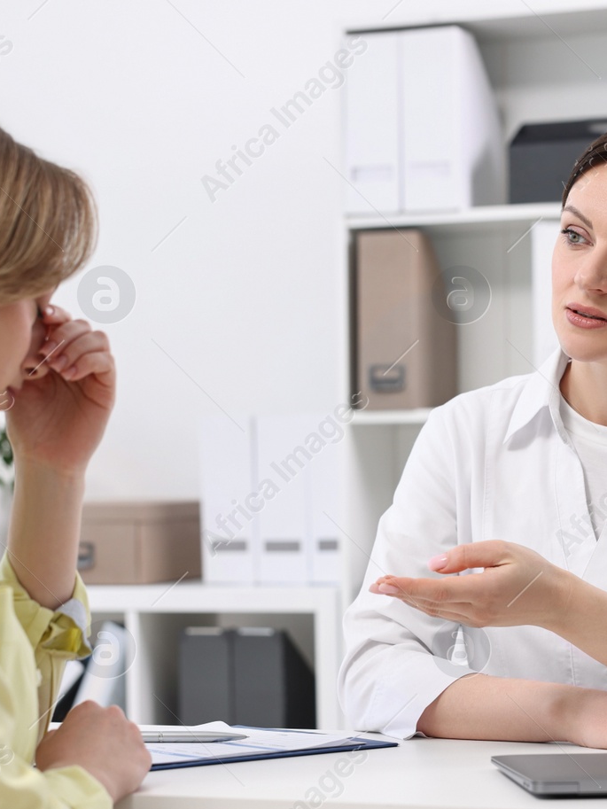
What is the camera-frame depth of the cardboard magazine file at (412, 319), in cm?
254.9
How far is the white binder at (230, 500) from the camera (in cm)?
269.9
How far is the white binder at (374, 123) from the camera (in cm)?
252.5
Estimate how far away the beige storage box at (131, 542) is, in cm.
271.7
